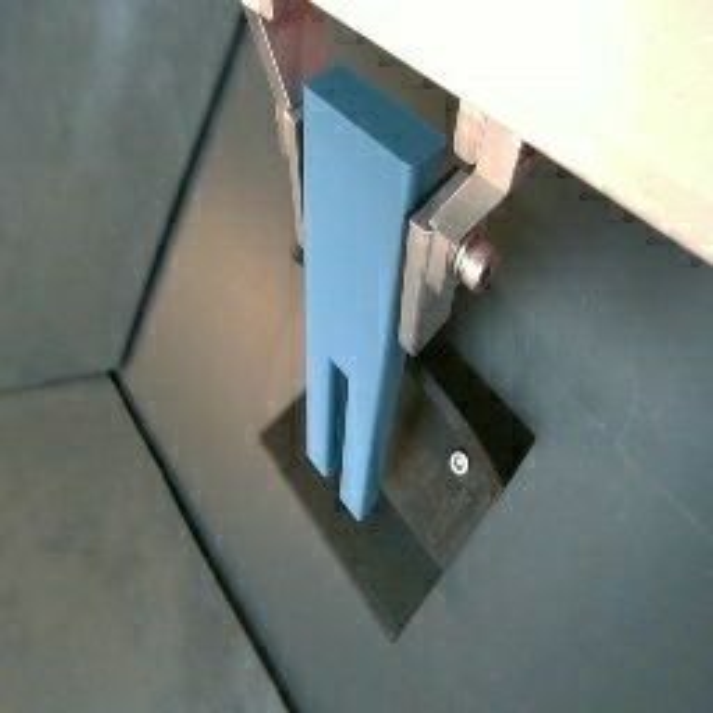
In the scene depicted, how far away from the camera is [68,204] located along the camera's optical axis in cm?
34.4

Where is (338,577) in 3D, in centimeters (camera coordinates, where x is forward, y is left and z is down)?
(29.2, 0.7, 11.2)

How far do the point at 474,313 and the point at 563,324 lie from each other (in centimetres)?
4.5

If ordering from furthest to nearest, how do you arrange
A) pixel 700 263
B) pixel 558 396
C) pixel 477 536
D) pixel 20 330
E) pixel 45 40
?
pixel 20 330, pixel 45 40, pixel 477 536, pixel 558 396, pixel 700 263

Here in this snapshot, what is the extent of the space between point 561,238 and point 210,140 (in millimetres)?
258

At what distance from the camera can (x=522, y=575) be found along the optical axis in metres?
0.230

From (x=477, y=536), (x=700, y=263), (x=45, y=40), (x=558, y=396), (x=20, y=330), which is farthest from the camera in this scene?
(x=20, y=330)

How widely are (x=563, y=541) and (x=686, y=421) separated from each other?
0.228 feet

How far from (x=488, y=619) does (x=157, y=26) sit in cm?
36.1

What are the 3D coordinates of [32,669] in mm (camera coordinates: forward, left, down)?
(317, 233, 173)

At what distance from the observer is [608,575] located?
0.209 meters

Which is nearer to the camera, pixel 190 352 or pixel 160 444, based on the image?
pixel 190 352

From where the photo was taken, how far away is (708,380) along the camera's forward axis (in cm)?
18.6

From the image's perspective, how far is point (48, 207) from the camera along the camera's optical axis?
0.344 meters

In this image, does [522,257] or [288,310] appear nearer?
[522,257]

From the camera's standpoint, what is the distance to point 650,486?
0.199 m

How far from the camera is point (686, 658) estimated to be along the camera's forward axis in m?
0.195

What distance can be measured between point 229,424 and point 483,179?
27.5cm

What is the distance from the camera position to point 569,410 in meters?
0.215

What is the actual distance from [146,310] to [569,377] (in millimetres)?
340

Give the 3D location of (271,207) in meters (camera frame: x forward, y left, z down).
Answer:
(0.307, 0.054, -0.079)

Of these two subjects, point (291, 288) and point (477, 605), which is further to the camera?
point (291, 288)

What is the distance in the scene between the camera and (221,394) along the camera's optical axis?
342 millimetres
